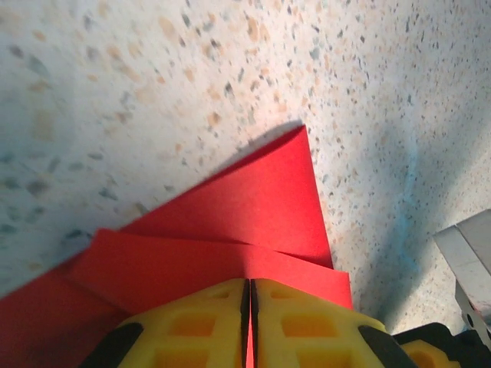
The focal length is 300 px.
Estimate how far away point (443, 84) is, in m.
0.162
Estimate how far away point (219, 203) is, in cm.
8.0
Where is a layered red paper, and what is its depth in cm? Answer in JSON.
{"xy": [249, 222], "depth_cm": 8.7}
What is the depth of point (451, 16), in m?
0.150
